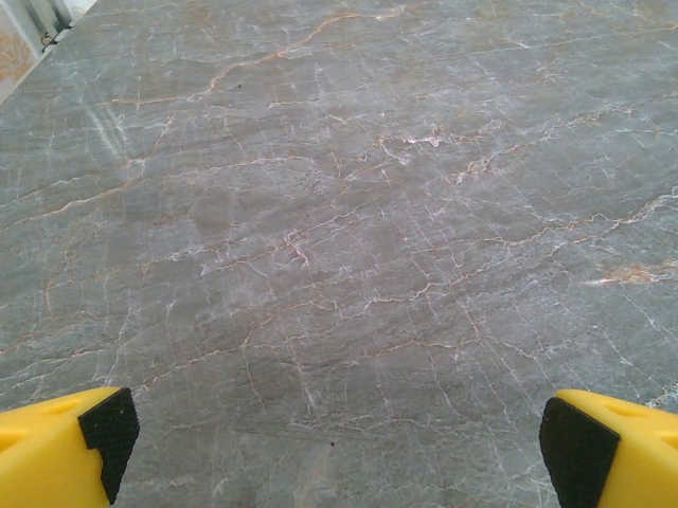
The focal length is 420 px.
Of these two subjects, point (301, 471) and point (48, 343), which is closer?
point (301, 471)

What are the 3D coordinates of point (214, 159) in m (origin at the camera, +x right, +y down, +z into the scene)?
(-0.071, -0.057, 0.246)

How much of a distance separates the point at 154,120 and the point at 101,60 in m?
0.104

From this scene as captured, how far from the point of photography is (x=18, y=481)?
0.062m

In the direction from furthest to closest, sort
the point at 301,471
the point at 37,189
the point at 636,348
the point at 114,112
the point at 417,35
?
the point at 417,35
the point at 114,112
the point at 37,189
the point at 636,348
the point at 301,471

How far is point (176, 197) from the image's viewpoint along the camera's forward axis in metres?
0.228

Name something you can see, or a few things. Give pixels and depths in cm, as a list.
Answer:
- bare grey marble table [339, 212]: 21.7 cm

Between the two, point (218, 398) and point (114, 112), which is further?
point (114, 112)

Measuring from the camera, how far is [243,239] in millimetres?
209

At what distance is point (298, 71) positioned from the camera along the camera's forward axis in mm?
301

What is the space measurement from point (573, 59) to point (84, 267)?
0.342 m

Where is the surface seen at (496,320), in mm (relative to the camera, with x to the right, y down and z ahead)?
(69, 28, 176)

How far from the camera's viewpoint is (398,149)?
0.803 feet

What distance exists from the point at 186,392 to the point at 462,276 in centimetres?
12.7

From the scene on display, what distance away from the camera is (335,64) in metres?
0.305

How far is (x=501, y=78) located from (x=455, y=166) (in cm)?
10.0

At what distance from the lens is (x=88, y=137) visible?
265 millimetres

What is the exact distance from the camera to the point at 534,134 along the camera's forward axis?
0.248 meters
